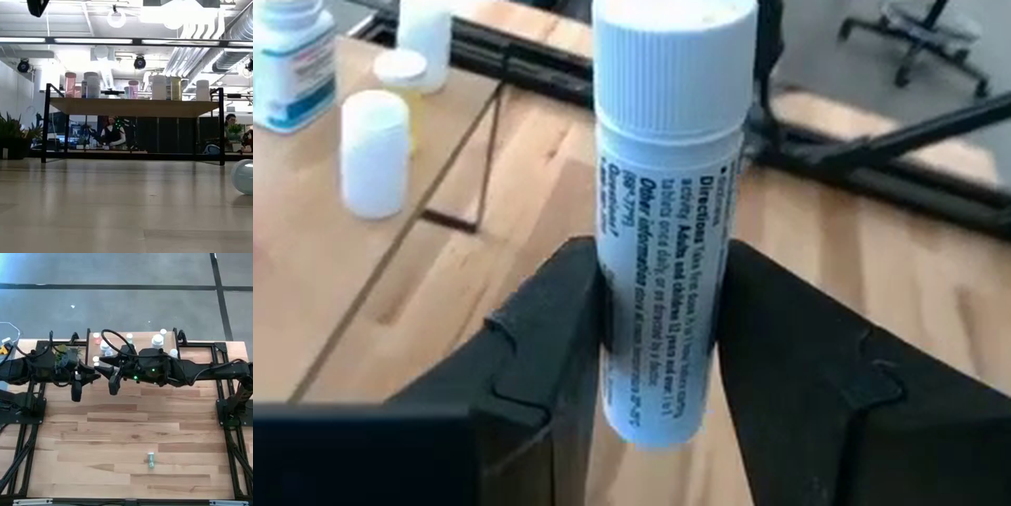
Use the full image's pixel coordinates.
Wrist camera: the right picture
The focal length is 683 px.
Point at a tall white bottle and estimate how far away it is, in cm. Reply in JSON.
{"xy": [663, 192], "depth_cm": 8.5}
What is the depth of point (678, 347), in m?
0.098
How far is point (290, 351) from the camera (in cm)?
28.8
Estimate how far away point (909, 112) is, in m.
2.569
